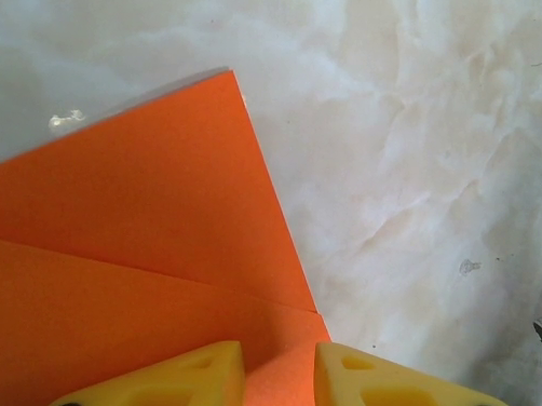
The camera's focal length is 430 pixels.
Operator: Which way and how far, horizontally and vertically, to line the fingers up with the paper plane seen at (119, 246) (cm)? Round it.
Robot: left by 3cm, up by 3cm
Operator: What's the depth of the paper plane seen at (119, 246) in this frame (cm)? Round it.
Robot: 7cm
